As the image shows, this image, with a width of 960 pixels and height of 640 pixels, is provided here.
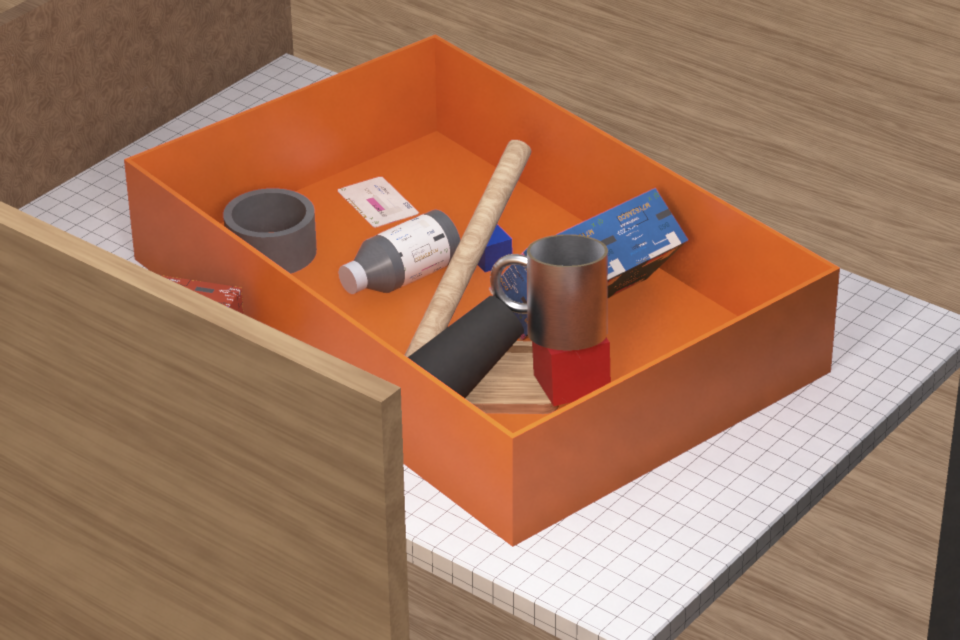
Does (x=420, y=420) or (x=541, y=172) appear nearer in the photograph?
(x=420, y=420)

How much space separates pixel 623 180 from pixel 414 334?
274 millimetres

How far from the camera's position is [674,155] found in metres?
4.515

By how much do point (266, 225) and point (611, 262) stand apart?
403 mm

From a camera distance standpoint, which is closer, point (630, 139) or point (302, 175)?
point (302, 175)

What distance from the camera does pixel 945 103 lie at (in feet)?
15.286

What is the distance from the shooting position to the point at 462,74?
8.787 ft

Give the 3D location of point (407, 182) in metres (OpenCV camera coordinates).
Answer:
(-0.078, -0.147, 2.672)

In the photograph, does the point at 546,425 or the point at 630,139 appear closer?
the point at 546,425

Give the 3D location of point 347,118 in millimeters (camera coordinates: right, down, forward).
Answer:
(-142, -215, 2662)

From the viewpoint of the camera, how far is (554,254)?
231.3 cm

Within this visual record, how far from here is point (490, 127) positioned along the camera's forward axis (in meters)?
2.675

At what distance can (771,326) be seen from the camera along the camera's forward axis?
2.288 m

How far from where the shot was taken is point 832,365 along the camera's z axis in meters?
2.396

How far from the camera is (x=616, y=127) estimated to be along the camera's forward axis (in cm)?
459.9

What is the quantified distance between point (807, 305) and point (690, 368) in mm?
150

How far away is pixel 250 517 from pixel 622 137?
2.888 metres
